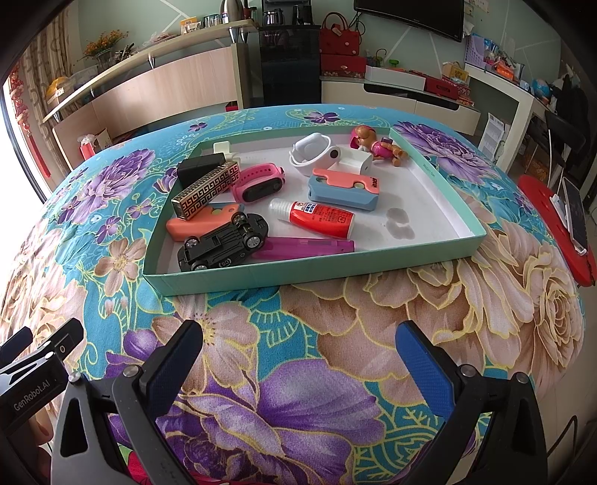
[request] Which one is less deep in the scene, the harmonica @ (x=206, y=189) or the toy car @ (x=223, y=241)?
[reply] The toy car
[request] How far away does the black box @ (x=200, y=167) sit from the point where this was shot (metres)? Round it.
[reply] 0.21 m
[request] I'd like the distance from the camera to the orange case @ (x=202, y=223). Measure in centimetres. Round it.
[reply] 18 cm
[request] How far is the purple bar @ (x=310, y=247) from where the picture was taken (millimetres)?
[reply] 176 mm
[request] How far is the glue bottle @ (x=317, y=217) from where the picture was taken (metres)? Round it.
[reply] 0.18 m
